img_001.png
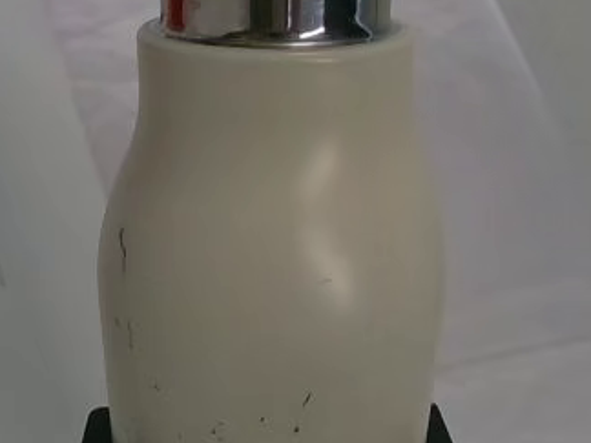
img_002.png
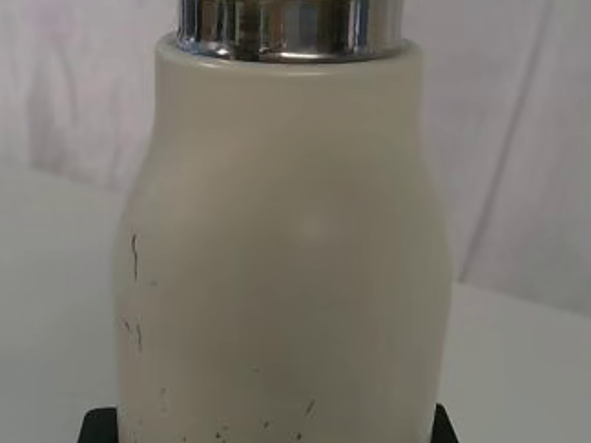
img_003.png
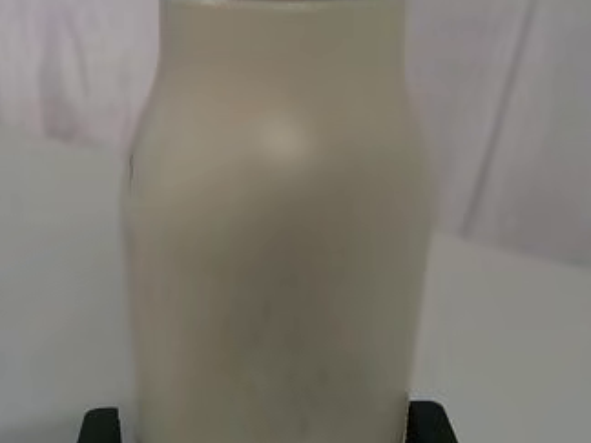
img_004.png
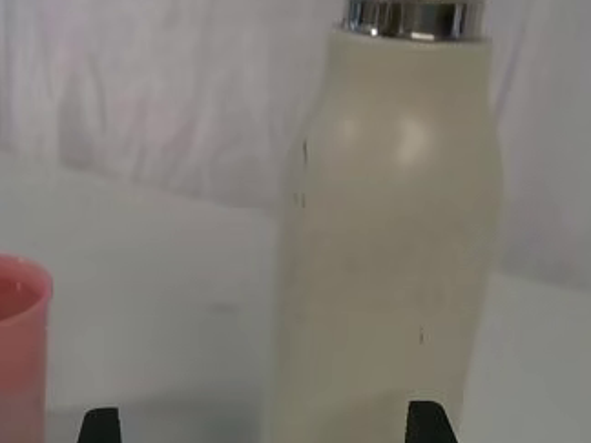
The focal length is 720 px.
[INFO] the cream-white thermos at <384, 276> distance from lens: 203mm
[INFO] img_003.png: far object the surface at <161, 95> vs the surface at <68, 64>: The surface at <68, 64>
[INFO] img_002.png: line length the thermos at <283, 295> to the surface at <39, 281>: 370mm
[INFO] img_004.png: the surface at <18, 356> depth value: 281mm
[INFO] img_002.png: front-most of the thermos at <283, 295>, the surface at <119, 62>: The thermos at <283, 295>
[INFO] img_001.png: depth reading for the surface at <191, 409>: 125mm
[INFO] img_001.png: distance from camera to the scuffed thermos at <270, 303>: 116mm
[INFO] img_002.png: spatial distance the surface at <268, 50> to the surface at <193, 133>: 17mm
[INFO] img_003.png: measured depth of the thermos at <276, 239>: 126mm
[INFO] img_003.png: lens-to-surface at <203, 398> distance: 143mm
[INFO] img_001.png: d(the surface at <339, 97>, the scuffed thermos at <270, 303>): 34mm
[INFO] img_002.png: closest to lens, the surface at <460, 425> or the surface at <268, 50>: The surface at <268, 50>
